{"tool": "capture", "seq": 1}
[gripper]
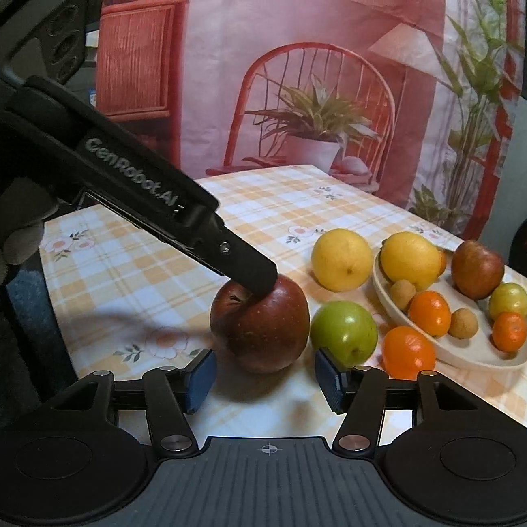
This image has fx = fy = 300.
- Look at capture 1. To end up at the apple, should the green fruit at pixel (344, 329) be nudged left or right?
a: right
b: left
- b: left
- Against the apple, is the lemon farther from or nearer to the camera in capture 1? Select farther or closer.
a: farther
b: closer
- a: farther
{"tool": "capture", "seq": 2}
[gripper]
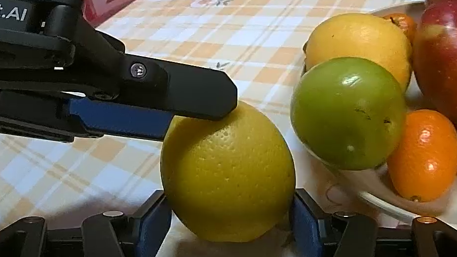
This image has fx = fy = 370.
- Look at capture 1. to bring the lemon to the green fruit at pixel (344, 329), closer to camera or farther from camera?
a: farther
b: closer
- b: closer
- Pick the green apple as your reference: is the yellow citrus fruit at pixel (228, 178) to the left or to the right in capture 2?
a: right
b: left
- b: left
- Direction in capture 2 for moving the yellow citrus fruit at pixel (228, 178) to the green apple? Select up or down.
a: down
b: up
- b: up
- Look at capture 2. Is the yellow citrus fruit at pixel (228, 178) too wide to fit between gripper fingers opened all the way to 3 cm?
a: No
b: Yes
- b: Yes
